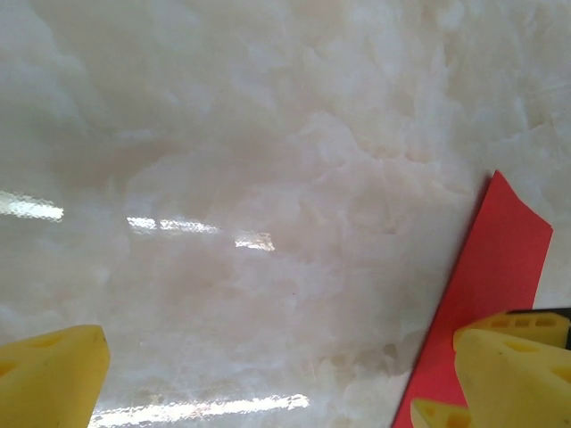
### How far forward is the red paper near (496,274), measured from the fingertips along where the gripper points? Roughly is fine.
13 cm.

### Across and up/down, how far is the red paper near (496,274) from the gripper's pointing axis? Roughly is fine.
15 cm right, 7 cm down.

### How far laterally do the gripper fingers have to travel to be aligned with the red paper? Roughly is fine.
15 cm right.

